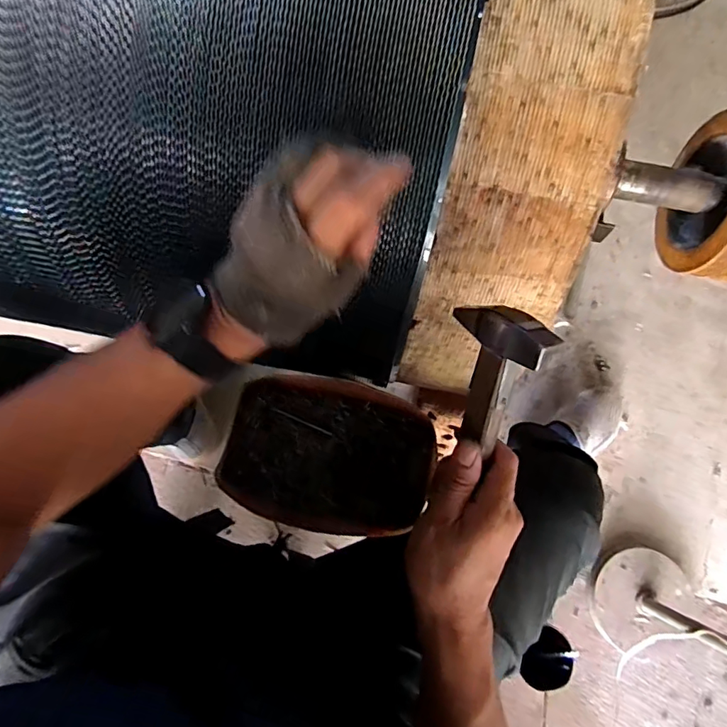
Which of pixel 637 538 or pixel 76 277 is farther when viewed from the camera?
pixel 637 538

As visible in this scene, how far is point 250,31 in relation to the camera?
319 mm

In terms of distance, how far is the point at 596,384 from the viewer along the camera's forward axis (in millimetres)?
925

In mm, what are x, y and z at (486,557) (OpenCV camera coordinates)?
(84, 130, 350)

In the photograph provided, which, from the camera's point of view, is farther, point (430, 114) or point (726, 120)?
point (726, 120)

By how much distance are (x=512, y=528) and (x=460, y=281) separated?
0.187m

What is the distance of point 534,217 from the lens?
1.167 feet

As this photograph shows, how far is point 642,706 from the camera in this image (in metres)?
0.849

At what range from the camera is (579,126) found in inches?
12.88

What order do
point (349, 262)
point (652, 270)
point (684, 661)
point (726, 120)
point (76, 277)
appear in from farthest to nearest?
1. point (652, 270)
2. point (684, 661)
3. point (726, 120)
4. point (76, 277)
5. point (349, 262)

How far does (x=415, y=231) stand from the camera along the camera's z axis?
366 millimetres

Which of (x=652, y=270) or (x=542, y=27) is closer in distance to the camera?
(x=542, y=27)

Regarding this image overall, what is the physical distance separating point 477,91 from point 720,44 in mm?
1247

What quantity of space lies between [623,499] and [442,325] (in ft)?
2.206

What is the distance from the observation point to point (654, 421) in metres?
0.946

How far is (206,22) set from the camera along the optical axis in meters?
0.317

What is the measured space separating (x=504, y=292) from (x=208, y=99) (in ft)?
0.862

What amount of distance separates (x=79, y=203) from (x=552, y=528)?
487 mm

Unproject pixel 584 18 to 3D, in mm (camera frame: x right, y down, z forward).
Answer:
(146, -230, 311)

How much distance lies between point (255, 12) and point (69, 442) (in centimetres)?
30.5

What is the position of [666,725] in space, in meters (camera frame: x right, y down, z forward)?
(0.484, 0.572, 0.841)

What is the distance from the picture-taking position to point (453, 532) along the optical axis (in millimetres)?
350

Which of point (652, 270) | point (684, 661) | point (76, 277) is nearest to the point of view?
point (76, 277)
